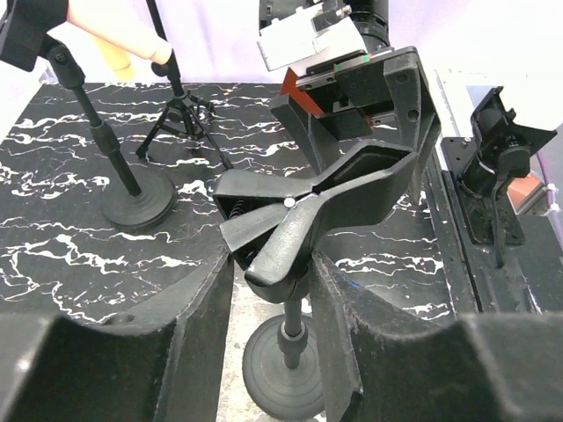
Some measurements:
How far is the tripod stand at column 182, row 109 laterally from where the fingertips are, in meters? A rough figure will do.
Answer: 0.13 meters left
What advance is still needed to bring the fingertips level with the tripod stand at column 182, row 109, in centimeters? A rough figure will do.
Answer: 35 centimeters
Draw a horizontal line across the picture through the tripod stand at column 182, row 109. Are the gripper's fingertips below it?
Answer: yes
